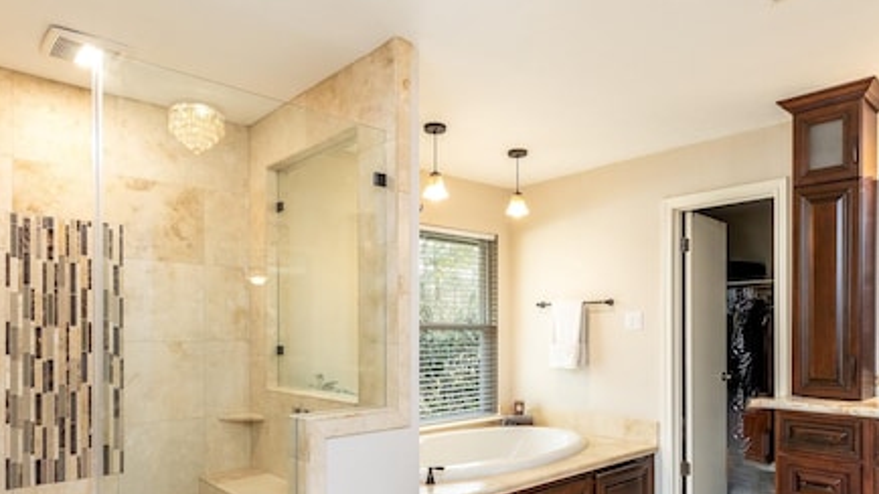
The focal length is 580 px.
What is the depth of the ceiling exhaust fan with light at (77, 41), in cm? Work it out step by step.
Opposite edges: (43, 33), (125, 57)
Actual size ~ 37.0 cm
Apparent size = sqrt((125 - 43)**2 + (57 - 33)**2) = 85 px
Distance from the camera = focal length * actual size / apparent size = 580 * 37.0 / 85 = 252.5 cm
